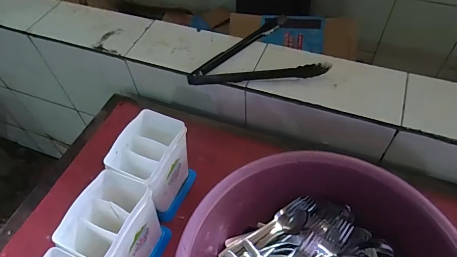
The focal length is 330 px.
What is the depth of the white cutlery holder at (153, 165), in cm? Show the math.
Opposite edges: (124, 128), (189, 190)
True size ≈ 16.3 cm
Apparent size = √((189 - 124)² + (190 - 128)²) = 90 px
Depth = focal length × true size / apparent size = 330 × 16.3 / 90 = 59.8 cm
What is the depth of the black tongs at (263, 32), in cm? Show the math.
Opposite edges: (186, 76), (332, 65)
True size ≈ 32.8 cm
Apparent size = √((332 - 186)² + (76 - 65)²) = 146 px
Depth = focal length × true size / apparent size = 330 × 32.8 / 146 = 74.1 cm
